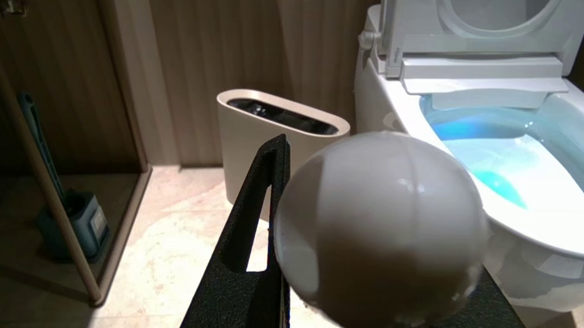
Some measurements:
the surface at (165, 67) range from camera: 102.7 cm
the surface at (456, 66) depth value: 75.8 cm
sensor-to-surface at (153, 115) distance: 111.2 cm
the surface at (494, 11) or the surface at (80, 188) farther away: the surface at (80, 188)
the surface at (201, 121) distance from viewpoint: 113.2 cm
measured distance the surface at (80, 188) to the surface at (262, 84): 58.6 cm
